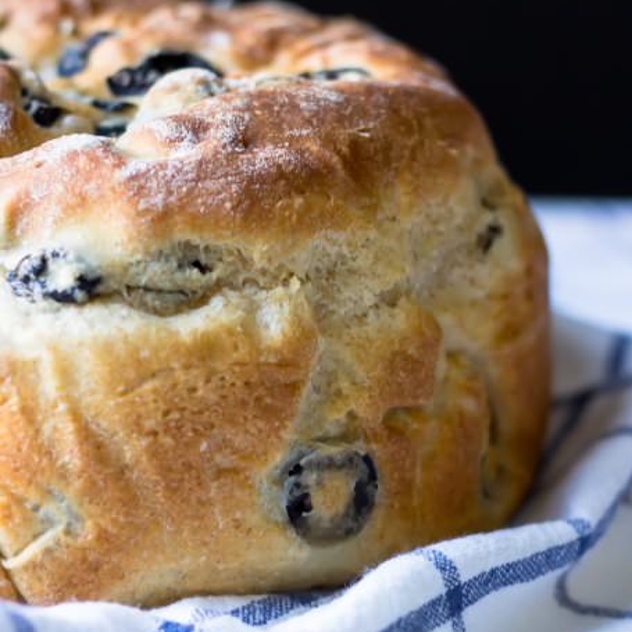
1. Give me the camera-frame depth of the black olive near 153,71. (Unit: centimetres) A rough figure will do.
32 centimetres or so.
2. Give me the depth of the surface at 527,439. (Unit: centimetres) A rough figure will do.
33 centimetres or so.
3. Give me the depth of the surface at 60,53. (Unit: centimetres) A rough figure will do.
34 centimetres or so.
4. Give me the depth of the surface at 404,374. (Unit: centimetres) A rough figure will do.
29 centimetres or so.
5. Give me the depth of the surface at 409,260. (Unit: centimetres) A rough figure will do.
29 centimetres or so.
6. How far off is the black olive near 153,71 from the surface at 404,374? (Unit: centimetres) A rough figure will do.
Roughly 7 centimetres.
